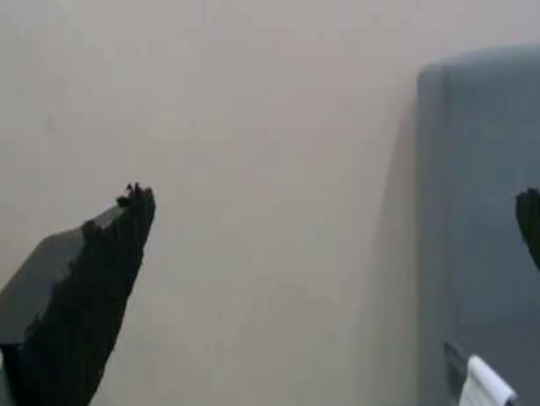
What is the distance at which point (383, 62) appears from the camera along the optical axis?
77.6 centimetres

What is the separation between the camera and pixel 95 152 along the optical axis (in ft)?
2.59

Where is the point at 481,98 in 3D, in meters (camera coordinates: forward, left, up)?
(0.632, -0.318, 0.118)

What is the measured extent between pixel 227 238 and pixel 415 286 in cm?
37.3

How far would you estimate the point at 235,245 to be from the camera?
2.684 feet

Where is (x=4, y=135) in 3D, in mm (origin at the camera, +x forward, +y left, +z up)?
(783, 458, 88)

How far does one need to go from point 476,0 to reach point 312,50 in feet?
1.01

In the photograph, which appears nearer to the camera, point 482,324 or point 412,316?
point 482,324

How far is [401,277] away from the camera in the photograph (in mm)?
834

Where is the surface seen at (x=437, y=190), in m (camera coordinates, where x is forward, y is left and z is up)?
(0.688, -0.274, 0.016)

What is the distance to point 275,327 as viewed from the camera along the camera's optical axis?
842 millimetres

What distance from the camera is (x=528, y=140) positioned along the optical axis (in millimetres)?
629

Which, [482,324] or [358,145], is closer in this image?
[482,324]

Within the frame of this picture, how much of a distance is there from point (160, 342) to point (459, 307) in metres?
0.54

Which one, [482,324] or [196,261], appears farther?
[196,261]

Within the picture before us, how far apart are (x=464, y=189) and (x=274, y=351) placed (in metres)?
0.42

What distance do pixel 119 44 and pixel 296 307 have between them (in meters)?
0.48

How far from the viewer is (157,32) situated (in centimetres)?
76.5

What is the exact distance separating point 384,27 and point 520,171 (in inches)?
11.70

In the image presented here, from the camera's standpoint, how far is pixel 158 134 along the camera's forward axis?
2.584 ft

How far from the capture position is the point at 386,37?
77.0 centimetres
